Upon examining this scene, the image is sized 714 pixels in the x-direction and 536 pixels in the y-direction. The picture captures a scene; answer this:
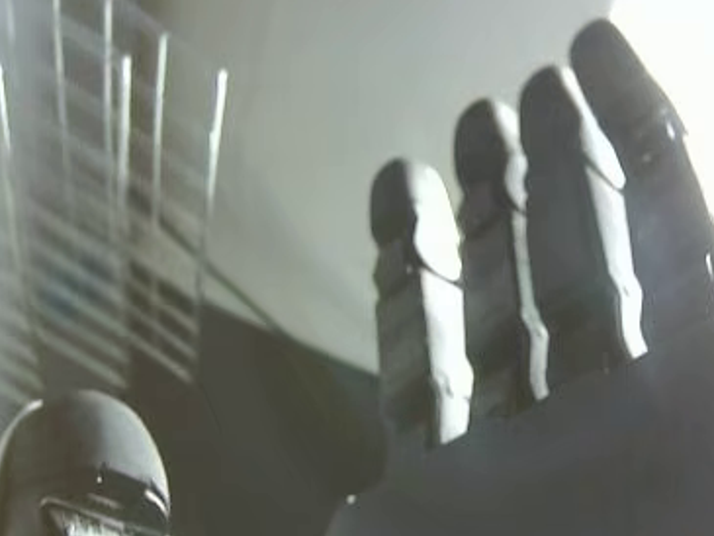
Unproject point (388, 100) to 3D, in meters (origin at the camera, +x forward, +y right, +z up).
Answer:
(0.469, 0.023, 0.118)

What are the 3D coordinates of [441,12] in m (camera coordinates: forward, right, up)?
(0.423, 0.055, 0.164)

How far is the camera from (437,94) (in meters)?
0.452

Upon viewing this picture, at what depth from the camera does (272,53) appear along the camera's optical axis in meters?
0.483

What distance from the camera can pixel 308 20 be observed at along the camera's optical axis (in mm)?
459

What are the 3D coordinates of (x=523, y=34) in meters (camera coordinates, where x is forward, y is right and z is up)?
(0.409, 0.106, 0.150)

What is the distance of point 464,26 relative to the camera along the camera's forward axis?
1.383 ft

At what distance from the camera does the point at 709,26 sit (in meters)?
0.362

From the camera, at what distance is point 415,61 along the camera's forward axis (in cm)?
44.7

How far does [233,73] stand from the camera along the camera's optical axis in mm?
503

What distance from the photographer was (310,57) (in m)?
0.474

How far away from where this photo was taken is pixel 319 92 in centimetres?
48.7
